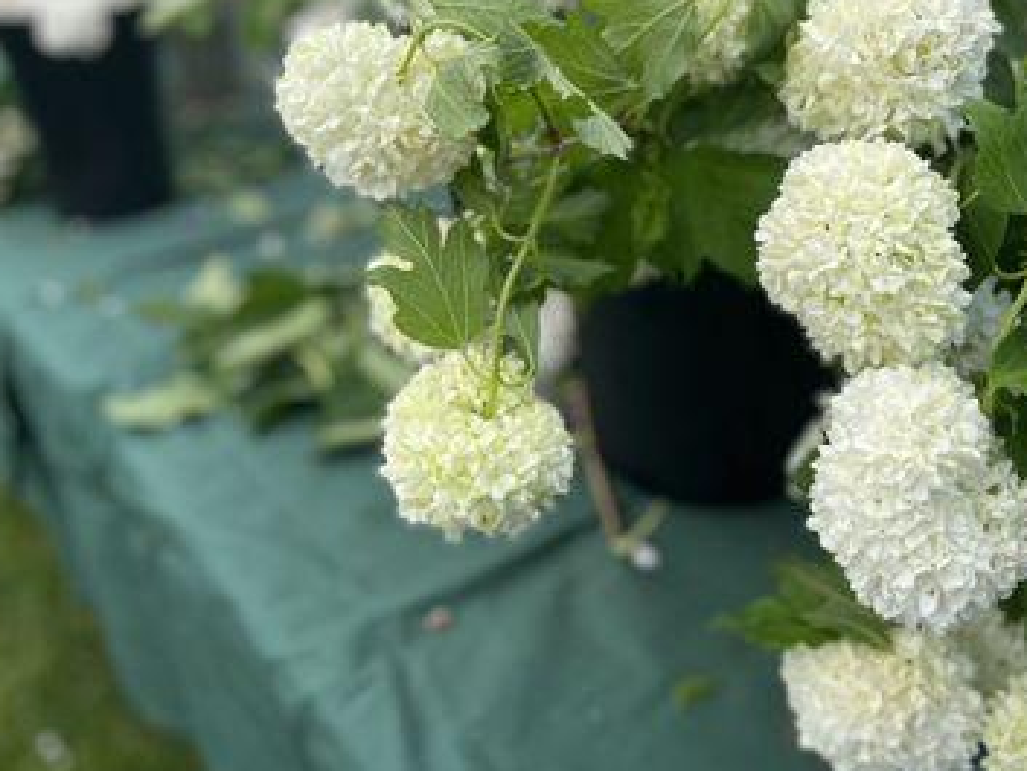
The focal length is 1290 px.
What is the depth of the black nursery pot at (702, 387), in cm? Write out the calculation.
Opposite edges: (578, 372), (830, 372)
Actual size ≈ 15.9 cm
Size in the image = 830 - 578 = 252 px
Distance = focal length * actual size / size in the image = 1290 * 15.9 / 252 = 81.4 cm
